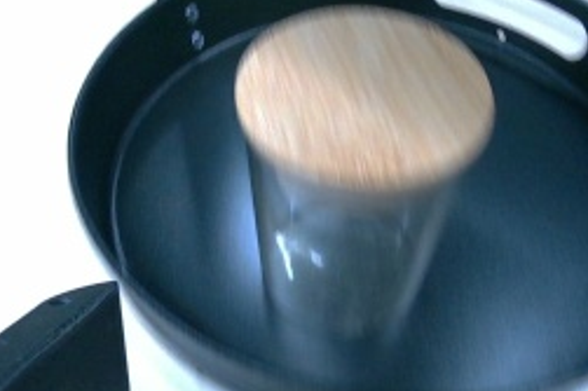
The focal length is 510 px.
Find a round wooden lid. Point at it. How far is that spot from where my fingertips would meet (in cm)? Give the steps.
Where the fingertips would meet: pixel (357, 305), depth ≈ 11.2 cm
Round wooden lid: pixel (364, 101), depth ≈ 14.1 cm
Ahead = object depth − fingertip depth = 14.1 − 11.2 = 2.9 cm
Right of the fingertips ≈ 0.4 cm
Down from the fingertips ≈ -5.4 cm
Straight-line distance = √(ahead² + right² + down²) = √(2.9² + 0.4² + (-5.4)²) = 6.1 cm
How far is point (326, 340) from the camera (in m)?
0.188
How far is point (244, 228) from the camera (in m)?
0.214
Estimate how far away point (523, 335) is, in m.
0.190
